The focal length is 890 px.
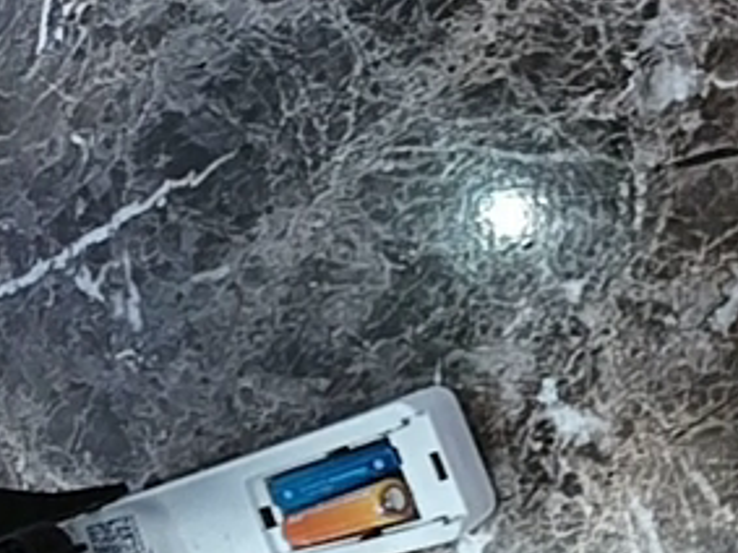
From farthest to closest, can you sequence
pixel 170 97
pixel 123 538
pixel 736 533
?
pixel 170 97 → pixel 123 538 → pixel 736 533

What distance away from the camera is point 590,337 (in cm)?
20.1

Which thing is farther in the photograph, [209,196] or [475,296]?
[209,196]

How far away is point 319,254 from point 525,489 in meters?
0.09

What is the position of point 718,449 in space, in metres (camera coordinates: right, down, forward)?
(0.075, 0.038, 0.181)

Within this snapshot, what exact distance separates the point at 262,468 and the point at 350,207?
0.07 m

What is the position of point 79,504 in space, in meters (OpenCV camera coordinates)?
(-0.092, 0.073, 0.270)

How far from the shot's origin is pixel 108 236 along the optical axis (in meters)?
0.31

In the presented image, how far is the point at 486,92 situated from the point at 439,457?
0.09 meters

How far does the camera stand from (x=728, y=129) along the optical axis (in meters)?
0.18

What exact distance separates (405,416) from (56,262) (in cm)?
18.4

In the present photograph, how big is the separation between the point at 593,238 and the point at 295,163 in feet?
0.31

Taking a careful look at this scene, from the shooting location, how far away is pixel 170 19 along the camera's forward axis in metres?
0.29

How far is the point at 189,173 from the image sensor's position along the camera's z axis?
0.28m

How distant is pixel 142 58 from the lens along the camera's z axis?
0.30 m

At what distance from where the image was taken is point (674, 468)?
18.7 centimetres

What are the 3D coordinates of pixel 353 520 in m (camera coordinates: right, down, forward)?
(-0.004, 0.061, 0.219)

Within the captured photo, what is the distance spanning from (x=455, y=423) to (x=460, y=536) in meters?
0.03

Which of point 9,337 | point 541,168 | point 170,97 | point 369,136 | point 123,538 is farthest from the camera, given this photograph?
point 9,337

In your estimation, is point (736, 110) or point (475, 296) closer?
point (736, 110)

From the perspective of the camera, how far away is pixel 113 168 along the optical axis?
1.017ft

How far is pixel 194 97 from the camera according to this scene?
0.28 meters

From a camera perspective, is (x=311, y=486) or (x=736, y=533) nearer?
(x=736, y=533)
